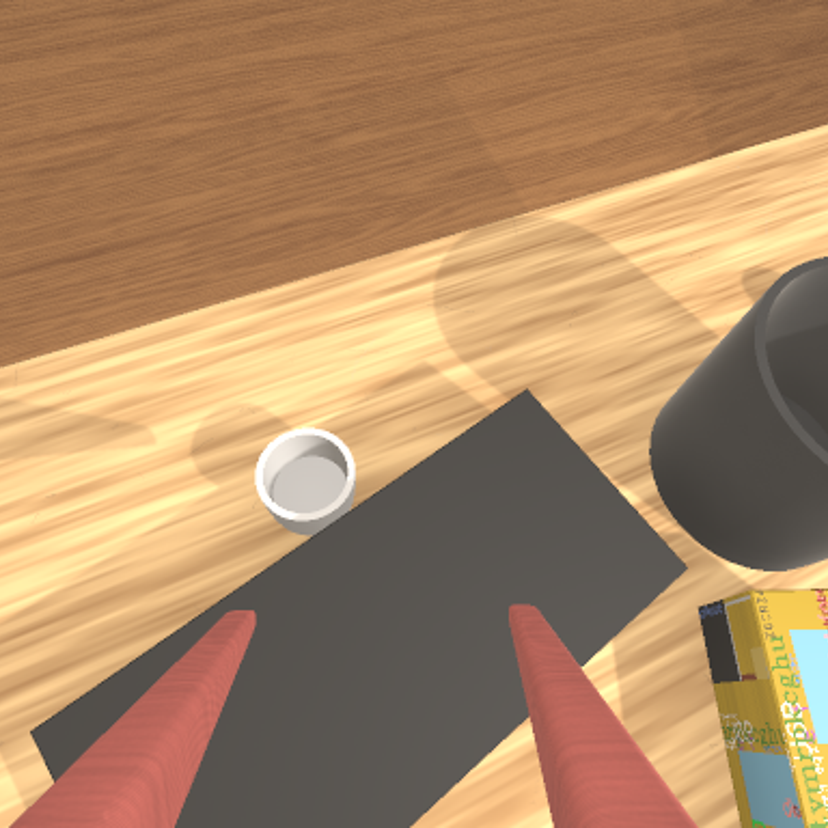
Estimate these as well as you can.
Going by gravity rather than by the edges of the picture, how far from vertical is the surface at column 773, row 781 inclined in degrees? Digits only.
0
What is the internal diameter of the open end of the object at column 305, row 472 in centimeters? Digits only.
3.2
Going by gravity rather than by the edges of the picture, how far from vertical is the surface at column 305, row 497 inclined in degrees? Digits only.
90
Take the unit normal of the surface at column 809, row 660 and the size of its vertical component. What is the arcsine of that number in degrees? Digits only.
90
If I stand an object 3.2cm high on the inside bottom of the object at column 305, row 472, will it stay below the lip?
no
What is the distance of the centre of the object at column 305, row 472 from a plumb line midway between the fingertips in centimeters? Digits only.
7.0
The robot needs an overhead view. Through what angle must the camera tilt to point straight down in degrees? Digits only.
26
